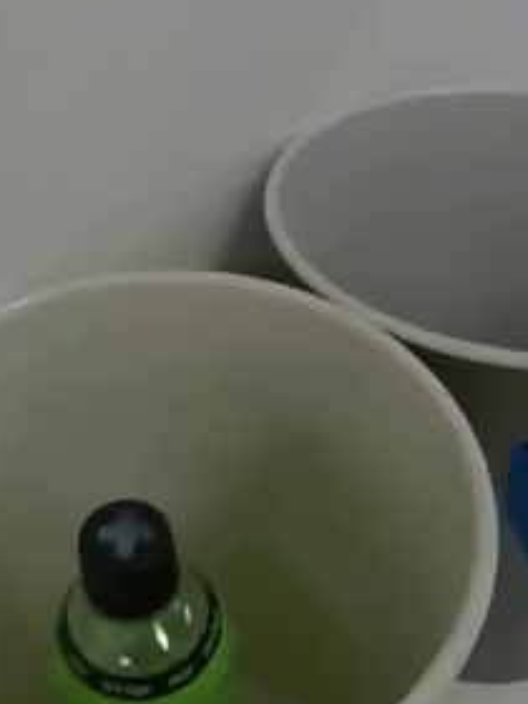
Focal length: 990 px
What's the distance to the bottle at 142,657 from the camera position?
317 mm

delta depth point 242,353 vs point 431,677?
133 mm

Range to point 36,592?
430 mm

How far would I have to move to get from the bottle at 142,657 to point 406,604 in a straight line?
104 mm

